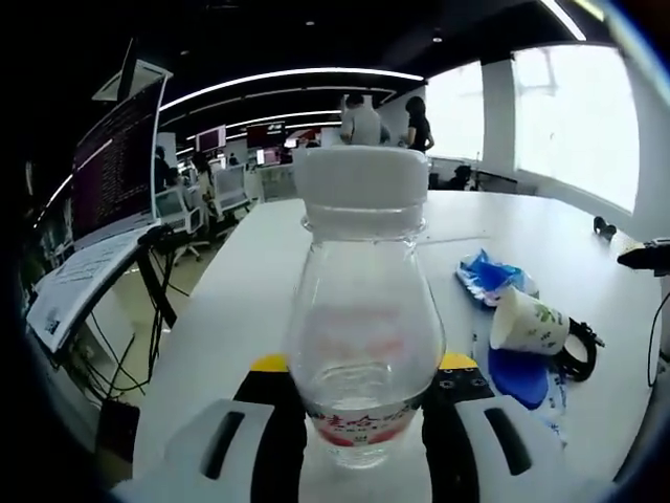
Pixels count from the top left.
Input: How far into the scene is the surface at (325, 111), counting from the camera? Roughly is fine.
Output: 482 centimetres.
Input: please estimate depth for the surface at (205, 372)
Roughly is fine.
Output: 19 centimetres.
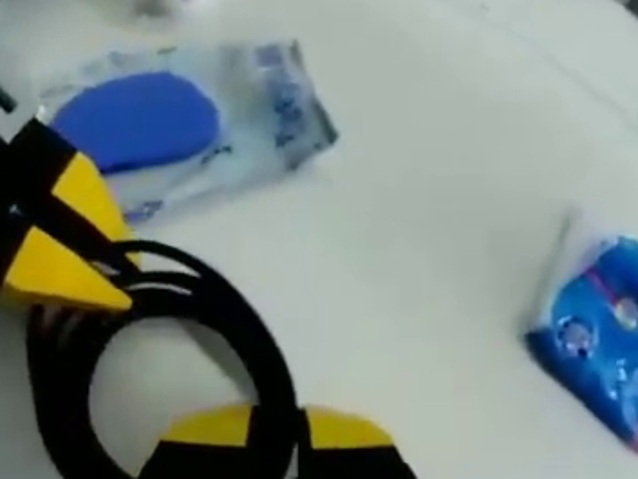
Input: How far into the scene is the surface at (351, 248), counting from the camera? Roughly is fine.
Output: 17 centimetres.
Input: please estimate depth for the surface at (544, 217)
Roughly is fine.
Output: 19 centimetres.
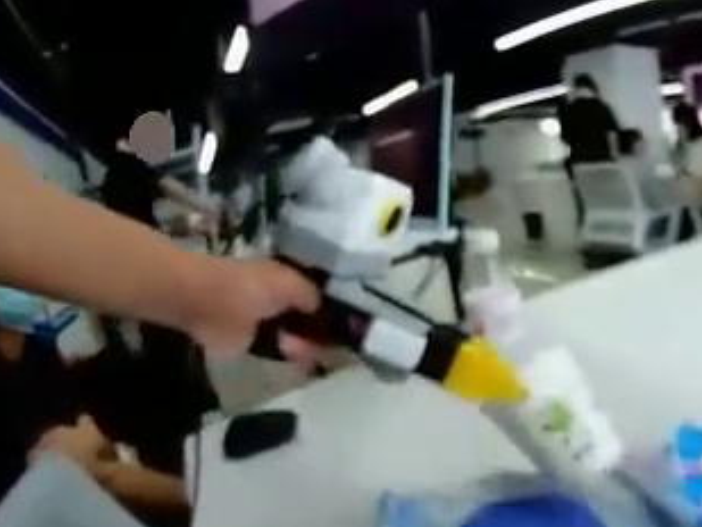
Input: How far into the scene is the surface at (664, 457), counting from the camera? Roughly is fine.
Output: 23 centimetres.
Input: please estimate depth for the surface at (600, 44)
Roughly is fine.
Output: 447 centimetres.
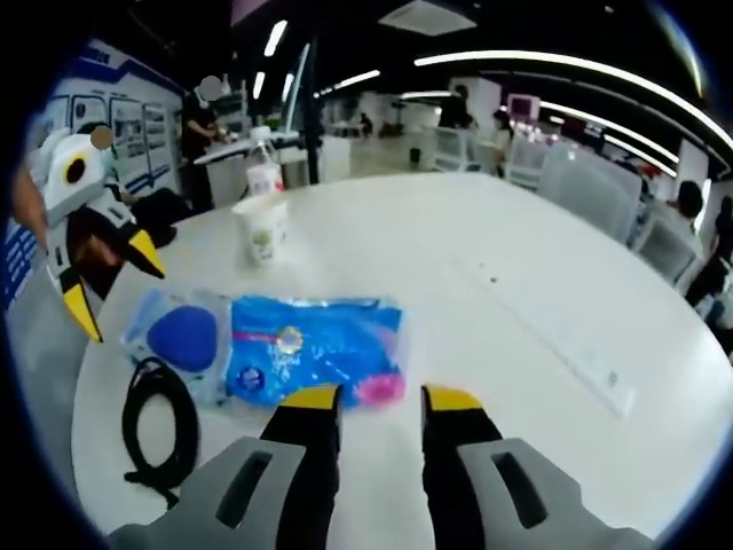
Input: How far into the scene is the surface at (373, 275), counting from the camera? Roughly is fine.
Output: 29 centimetres.
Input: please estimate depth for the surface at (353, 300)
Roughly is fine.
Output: 25 centimetres.
